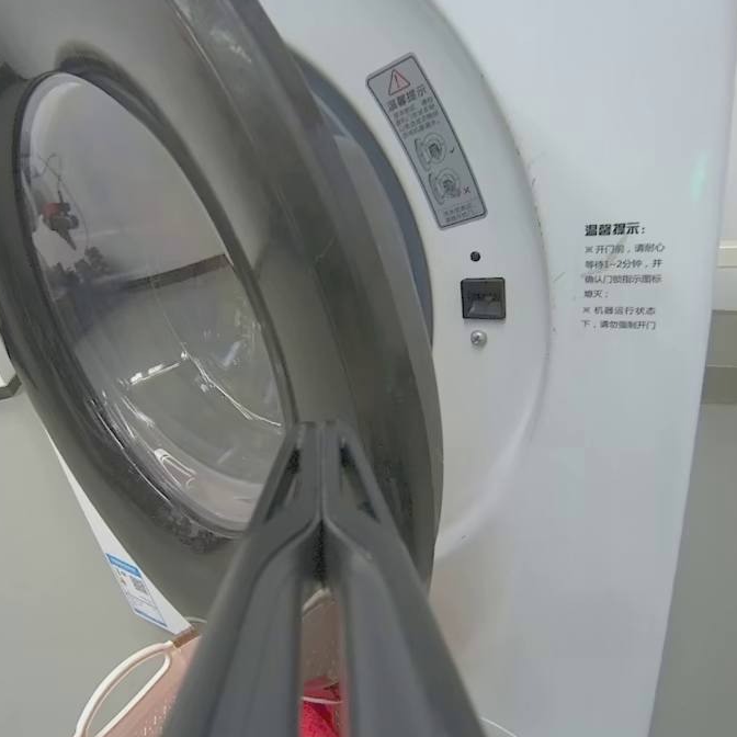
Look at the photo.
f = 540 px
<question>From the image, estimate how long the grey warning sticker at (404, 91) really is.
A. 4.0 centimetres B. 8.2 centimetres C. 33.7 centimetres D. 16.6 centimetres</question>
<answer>B. 8.2 centimetres</answer>
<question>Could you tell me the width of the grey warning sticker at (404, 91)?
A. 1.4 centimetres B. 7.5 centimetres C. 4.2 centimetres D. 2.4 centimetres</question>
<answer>D. 2.4 centimetres</answer>
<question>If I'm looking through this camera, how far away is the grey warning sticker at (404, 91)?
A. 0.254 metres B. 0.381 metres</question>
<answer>A. 0.254 metres</answer>
